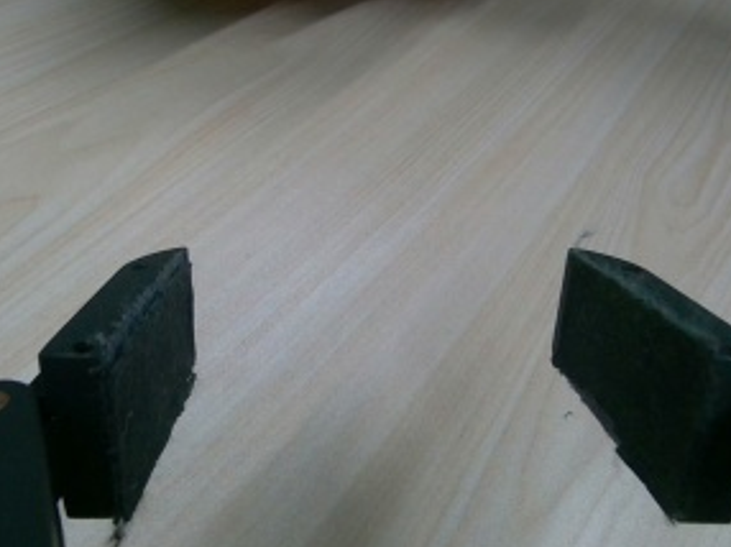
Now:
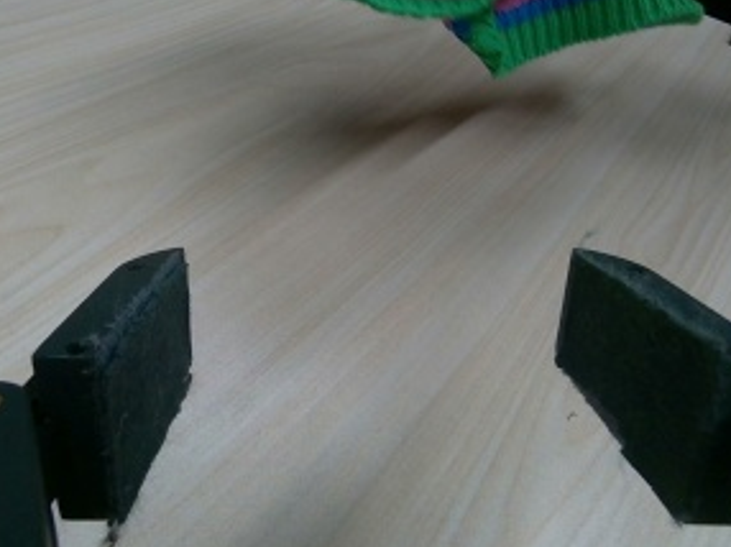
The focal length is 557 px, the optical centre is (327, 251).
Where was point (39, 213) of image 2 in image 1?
[13, 183]
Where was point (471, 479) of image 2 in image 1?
[482, 446]
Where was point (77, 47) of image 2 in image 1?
[49, 1]
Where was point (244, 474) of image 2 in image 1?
[238, 451]
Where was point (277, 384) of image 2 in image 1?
[271, 354]
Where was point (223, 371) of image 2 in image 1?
[214, 343]
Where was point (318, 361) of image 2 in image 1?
[315, 328]
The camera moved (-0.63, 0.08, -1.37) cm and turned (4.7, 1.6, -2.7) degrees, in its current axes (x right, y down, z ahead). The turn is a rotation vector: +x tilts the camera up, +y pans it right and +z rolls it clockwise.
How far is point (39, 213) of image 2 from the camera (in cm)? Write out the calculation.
In image 1: (13, 183)
Lens distortion: small
Without the rotation = (13, 183) rotated by (-4.7, -1.6, 2.7) degrees = (-3, 213)
Parallax in x = -3 - 39 = -42 px
Pixels from centre = -3 - 327 = -330 px
Depth = (focal length * move right - pixels from centre * move ahead) / parallax = (557 * (-0.63) - (-330) * (-1.37)) / (-42) = (-350.91 - 452.1) / (-42) = -803.01 / (-42) = 19.1 cm
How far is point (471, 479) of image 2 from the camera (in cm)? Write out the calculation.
In image 1: (482, 446)
Lens distortion: small
Without the rotation = (482, 446) rotated by (-4.7, -1.6, 2.7) degrees = (460, 504)
Parallax in y = 504 - 479 = 25 px
Pixels from centre = 504 - 251 = 253 px
Depth = (focal length * move down - pixels from centre * move ahead) / parallax = (557 * 0.08 - 253 * (-1.37)) / 25 = (44.56 - (-346.61)) / 25 = 391.17 / 25 = 15.6 cm
